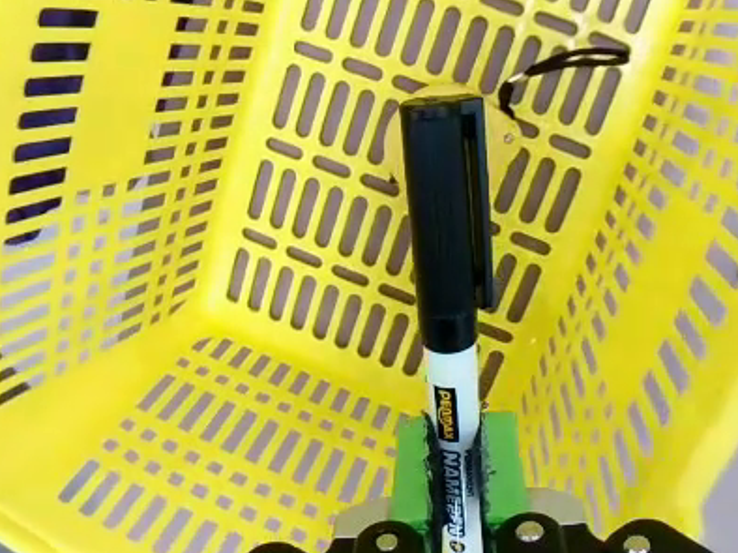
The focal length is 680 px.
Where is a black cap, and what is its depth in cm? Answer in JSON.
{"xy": [441, 126], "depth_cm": 11.5}
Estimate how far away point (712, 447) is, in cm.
16.5
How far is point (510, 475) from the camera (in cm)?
12.4
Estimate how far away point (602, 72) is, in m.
0.311
